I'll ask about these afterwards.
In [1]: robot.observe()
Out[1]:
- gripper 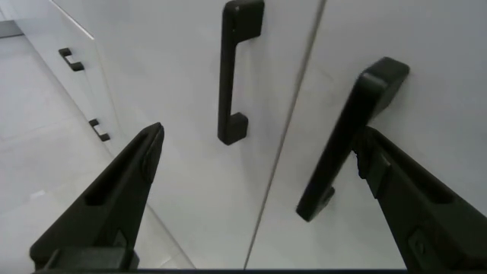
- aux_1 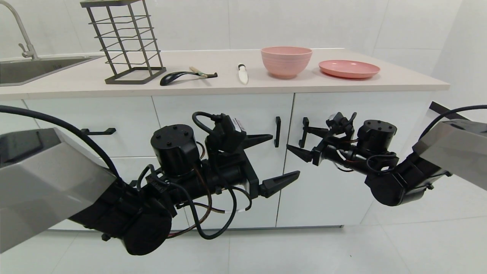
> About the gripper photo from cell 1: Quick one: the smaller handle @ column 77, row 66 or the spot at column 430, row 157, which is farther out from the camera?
the smaller handle @ column 77, row 66
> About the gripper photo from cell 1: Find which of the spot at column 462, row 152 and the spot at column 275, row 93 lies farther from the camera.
the spot at column 275, row 93
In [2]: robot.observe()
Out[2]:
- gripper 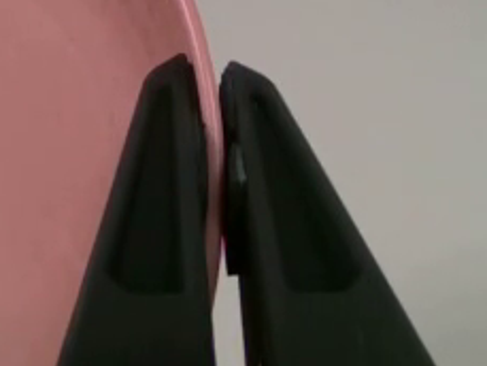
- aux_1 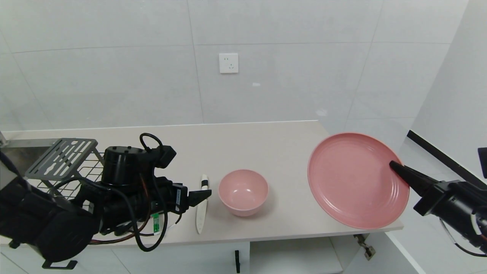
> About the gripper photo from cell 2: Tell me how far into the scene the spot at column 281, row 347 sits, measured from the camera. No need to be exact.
~8 centimeters
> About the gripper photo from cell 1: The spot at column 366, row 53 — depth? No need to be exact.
~10 centimeters
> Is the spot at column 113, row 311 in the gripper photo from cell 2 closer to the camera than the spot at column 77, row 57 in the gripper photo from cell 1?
yep
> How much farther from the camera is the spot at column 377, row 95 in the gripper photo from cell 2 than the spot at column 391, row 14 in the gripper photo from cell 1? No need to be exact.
39 centimeters
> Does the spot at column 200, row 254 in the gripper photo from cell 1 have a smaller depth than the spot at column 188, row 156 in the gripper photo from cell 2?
nope
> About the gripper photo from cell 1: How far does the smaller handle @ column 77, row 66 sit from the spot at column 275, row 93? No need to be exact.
~57 centimeters
